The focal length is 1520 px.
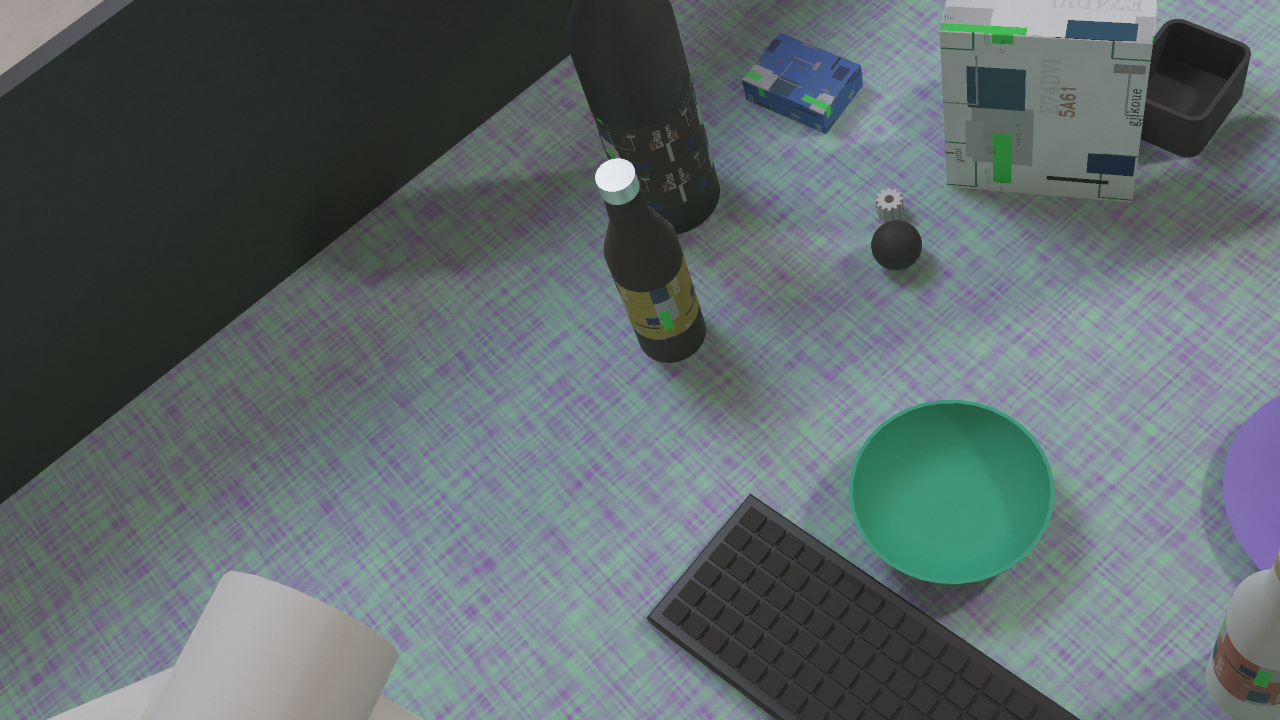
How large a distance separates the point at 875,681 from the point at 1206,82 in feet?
2.021

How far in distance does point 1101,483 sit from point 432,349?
0.583 m

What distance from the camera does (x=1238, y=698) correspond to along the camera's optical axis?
1.034 m

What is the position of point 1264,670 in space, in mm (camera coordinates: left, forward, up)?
(-399, 972, -199)

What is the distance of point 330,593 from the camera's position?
49.60 inches

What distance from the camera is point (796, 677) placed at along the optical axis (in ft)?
3.700

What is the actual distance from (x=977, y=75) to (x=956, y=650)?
1.462 ft

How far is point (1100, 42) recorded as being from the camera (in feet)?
3.705

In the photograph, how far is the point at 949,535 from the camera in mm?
1172

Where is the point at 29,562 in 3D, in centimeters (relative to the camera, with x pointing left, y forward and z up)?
(53.6, 133.5, -17.8)

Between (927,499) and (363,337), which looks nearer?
(927,499)

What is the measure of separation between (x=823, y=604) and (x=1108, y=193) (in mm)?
437

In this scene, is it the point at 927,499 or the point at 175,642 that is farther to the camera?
the point at 175,642

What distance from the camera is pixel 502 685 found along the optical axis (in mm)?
1190

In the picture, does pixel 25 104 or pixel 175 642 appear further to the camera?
pixel 175 642

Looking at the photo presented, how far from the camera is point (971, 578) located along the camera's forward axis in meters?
1.111

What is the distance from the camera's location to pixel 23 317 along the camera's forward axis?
1258 millimetres
